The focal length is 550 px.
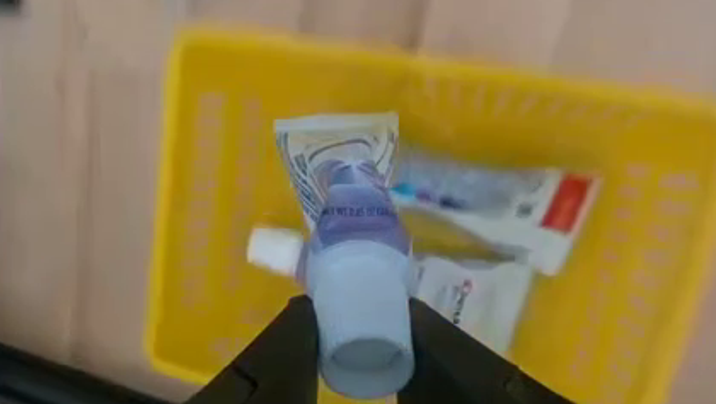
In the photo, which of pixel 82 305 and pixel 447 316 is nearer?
pixel 447 316

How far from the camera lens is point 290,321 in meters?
0.090

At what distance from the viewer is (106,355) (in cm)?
25.5

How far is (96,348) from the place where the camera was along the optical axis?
25.7 cm

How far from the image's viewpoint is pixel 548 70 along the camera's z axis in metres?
0.195

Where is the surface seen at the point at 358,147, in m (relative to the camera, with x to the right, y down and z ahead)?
(0.000, -0.013, 0.136)

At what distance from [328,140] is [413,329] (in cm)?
6.0

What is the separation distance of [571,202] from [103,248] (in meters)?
0.198

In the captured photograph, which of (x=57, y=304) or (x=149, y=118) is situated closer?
(x=149, y=118)

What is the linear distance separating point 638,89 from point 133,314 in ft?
0.732

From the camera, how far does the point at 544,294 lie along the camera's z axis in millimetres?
197

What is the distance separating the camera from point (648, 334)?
6.21 inches

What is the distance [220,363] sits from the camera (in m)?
0.197

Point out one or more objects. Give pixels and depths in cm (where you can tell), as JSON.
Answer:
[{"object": "yellow tray", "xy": [633, 263]}, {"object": "small tube", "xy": [352, 280], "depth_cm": 9.2}]

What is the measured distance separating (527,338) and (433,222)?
0.053m

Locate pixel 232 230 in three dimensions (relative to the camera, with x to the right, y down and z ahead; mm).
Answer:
(-47, 11, 201)

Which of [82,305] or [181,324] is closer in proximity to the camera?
[181,324]

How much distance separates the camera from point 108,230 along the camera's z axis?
0.802 ft
